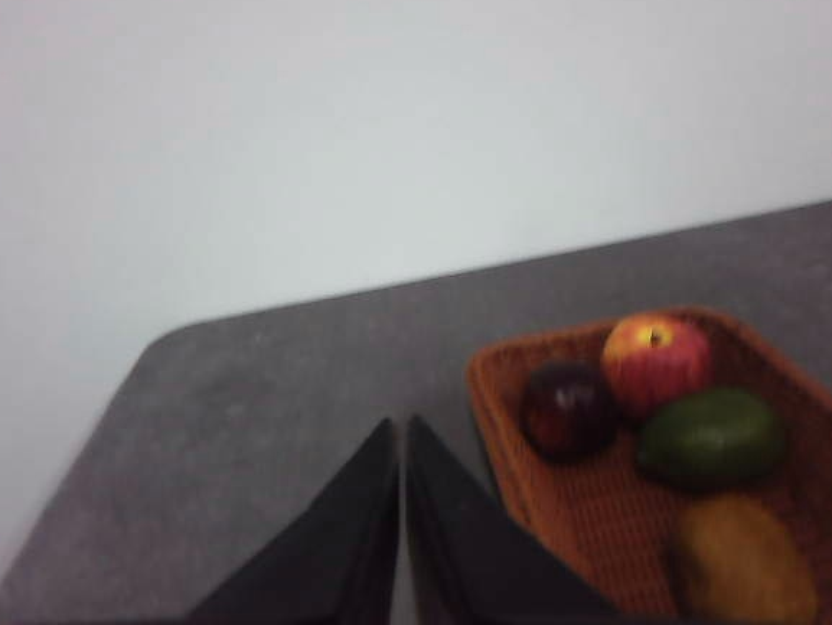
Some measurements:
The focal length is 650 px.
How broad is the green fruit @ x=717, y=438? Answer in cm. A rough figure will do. About 5 centimetres.
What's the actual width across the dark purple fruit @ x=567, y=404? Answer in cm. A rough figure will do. About 6 centimetres.
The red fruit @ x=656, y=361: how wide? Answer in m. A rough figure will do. About 0.07 metres.
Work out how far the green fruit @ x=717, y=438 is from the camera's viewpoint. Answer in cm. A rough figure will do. About 36 centimetres.
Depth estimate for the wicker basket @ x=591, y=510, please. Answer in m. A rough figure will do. About 0.39 metres.
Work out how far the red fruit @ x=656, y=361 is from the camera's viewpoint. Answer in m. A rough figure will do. About 0.41 metres.
